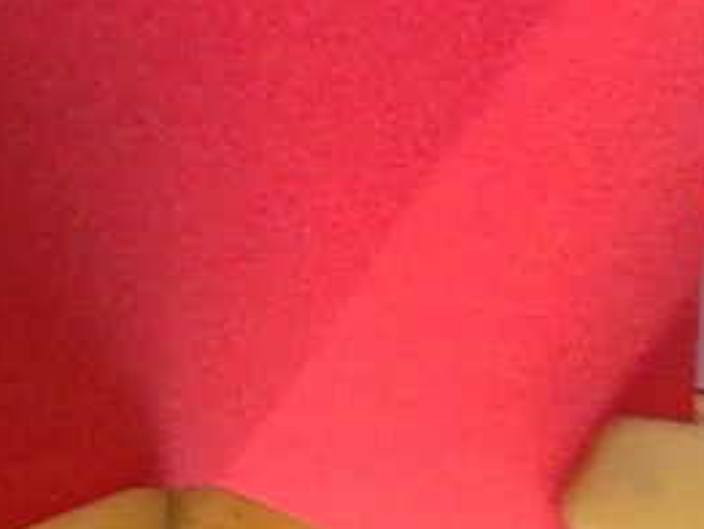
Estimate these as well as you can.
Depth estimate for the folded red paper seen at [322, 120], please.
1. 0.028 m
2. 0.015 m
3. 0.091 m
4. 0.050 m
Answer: 3
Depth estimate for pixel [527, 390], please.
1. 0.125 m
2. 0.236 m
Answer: 1
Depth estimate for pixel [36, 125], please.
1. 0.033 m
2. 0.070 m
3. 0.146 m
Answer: 2
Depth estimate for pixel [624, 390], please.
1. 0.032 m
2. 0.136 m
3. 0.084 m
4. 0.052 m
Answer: 2
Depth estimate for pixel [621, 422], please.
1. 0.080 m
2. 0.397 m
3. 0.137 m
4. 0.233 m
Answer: 3
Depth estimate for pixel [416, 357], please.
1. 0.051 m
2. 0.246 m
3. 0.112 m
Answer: 3
